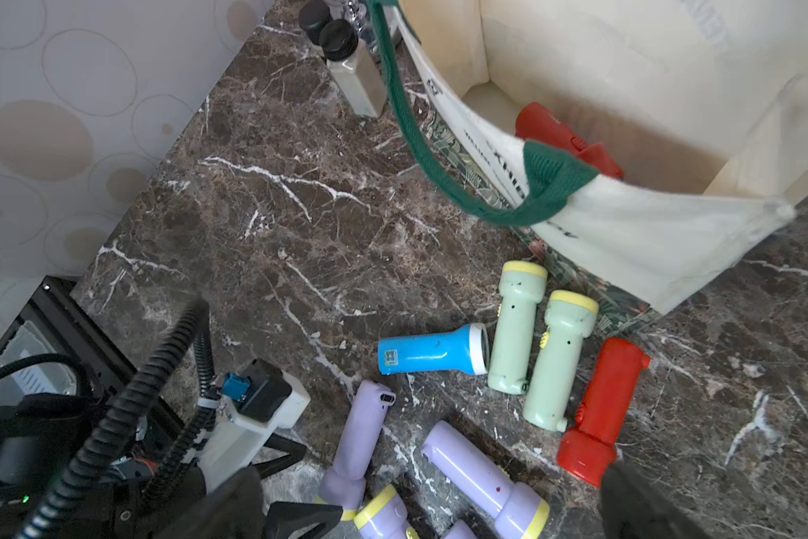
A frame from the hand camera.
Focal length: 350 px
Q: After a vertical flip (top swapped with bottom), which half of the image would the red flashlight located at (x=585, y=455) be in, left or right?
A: right
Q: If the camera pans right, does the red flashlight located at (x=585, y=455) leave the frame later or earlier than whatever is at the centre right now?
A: later
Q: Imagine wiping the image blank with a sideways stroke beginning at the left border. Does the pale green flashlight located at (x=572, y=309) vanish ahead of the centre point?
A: no
